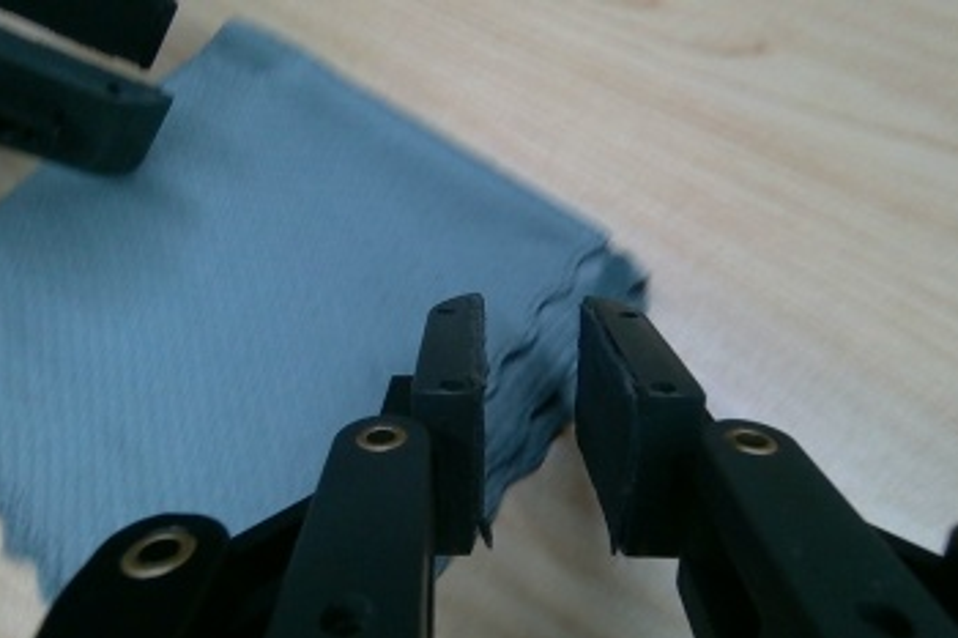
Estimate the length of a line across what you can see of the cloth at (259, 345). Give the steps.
Physical size: about 12.6 cm
Opposite edges: (6, 539), (491, 168)
Size in pixels = sqrt((491 - 6)^2 + (539 - 168)^2) = 611 px
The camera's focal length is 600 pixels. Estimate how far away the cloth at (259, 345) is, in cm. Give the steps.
Distance = focal length * physical size / size in pixels = 600 * 12.6 / 611 = 12.4 cm
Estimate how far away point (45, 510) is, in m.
0.12
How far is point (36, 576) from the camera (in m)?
0.11
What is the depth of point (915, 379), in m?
0.12
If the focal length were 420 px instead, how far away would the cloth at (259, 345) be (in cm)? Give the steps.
Distance = focal length * physical size / size in pixels = 420 * 12.6 / 611 = 8.7 cm
